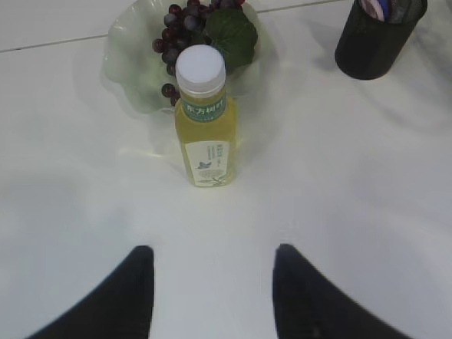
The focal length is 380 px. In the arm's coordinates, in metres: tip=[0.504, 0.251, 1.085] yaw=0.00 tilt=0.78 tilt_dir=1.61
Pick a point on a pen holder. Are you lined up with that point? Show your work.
Pen holder: pixel (371, 44)
Spot straight below the gripper: (219, 318)
Gap right in the image ≈ 0.190 m
Gap up in the image ≈ 0.316 m
Image right, in the arm's axes = (cos(yaw), sin(yaw)) = (cos(0.00), sin(0.00)) = (1.000, 0.000)
Image up, in the arm's axes = (-sin(yaw), cos(yaw)) = (0.000, 1.000)
Move = gap right * image right + gap up * image up = 0.190 * (1.000, 0.000) + 0.316 * (0.000, 1.000) = (0.190, 0.316) m
Goal = tip + move = (0.504, 0.251) + (0.190, 0.316) = (0.694, 0.567) m
Length of the move = sqrt(0.190^2 + 0.316^2) = 0.369 m
Lined up (within 0.02 m)? 0.369 >= 0.02, so no
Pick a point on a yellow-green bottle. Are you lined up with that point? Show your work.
Yellow-green bottle: pixel (205, 111)
Spot straight below the gripper: (219, 318)
Gap right in the image ≈ -0.010 m
Gap up in the image ≈ 0.161 m
Image right, in the arm's axes = (cos(yaw), sin(yaw)) = (cos(0.00), sin(0.00)) = (1.000, 0.000)
Image up, in the arm's axes = (-sin(yaw), cos(yaw)) = (0.000, 1.000)
Move = gap right * image right + gap up * image up = -0.010 * (1.000, 0.000) + 0.161 * (0.000, 1.000) = (-0.010, 0.161) m
Goal = tip + move = (0.504, 0.251) + (-0.010, 0.161) = (0.494, 0.412) m
Length of the move = sqrt((-0.010)^2 + 0.161^2) = 0.161 m
Lined up (within 0.02 m)? 0.161 >= 0.02, so no
